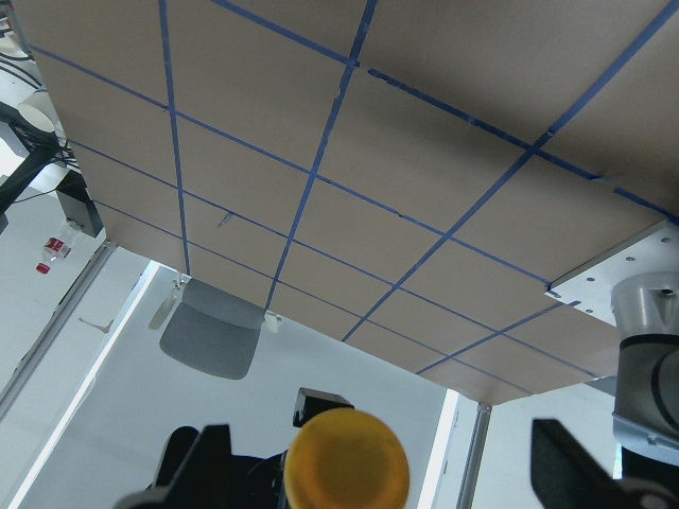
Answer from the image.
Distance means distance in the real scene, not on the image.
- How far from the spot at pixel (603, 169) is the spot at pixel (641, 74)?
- 13.6cm
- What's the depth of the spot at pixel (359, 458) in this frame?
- 19.7cm
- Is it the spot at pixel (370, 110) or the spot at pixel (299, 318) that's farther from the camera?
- the spot at pixel (299, 318)
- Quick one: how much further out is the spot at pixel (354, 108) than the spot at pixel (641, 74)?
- 16.8cm
